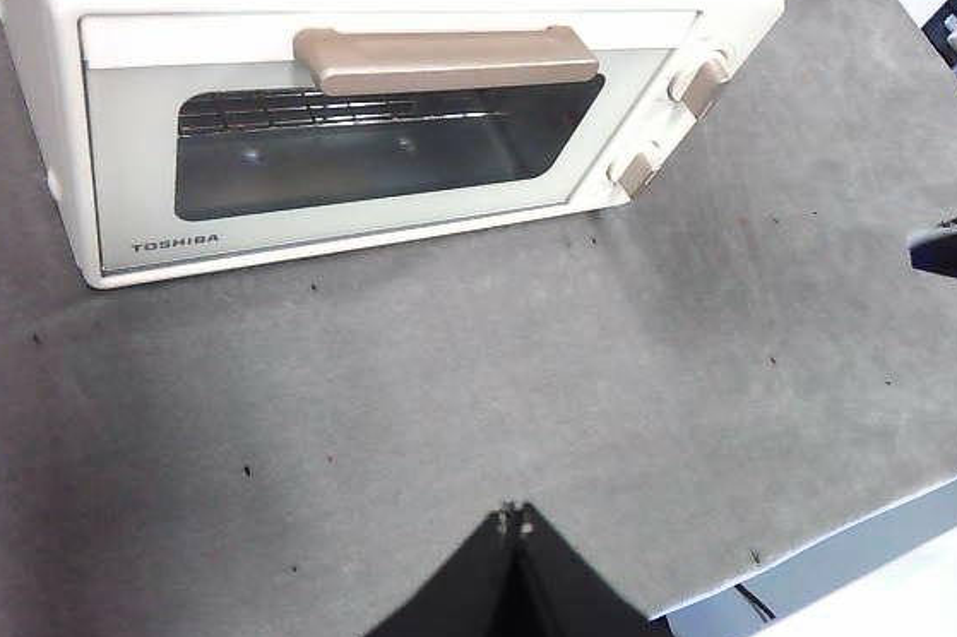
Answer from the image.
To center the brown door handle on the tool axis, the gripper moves 0.040 m left and 0.078 m up.
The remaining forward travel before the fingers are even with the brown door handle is 0.226 m.
